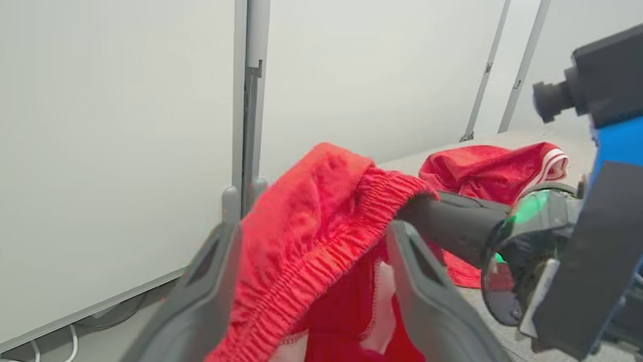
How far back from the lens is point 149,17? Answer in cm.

approximately 59.7 centimetres

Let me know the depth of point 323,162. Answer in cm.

approximately 16.4 centimetres

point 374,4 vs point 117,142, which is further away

point 374,4

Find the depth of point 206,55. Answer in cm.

approximately 68.6 centimetres

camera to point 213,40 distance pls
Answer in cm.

approximately 68.4 centimetres

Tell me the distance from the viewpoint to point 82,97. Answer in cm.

approximately 56.9 centimetres

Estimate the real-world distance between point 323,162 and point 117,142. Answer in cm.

approximately 56.9 centimetres

